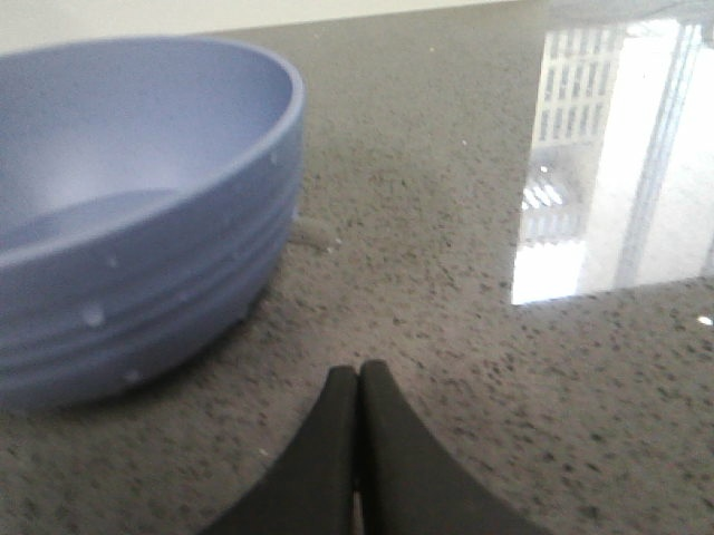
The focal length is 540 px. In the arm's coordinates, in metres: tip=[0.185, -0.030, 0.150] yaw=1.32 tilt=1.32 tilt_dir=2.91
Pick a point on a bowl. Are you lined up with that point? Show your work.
Bowl: at (134, 213)
Spot straight below the gripper: (376, 490)
Error right in the image ≈ -0.043 m
Error up in the image ≈ 0.020 m
Image right, in the arm's axes = (cos(yaw), sin(yaw)) = (cos(1.32), sin(1.32)) = (0.248, 0.969)
Image up, in the arm's axes = (-sin(yaw), cos(yaw)) = (-0.969, 0.248)
Move = error right × image right + error up × image up = -0.043 × (0.248, 0.969) + 0.020 × (-0.969, 0.248) = (-0.030, -0.037) m
Goal = tip + move = (0.185, -0.030) + (-0.030, -0.037) = (0.155, -0.067) m
Length of the move = √((-0.030)² + (-0.037)²) = 0.048 m
Lined up (within 0.02 m)? 0.048 ≥ 0.02, so no
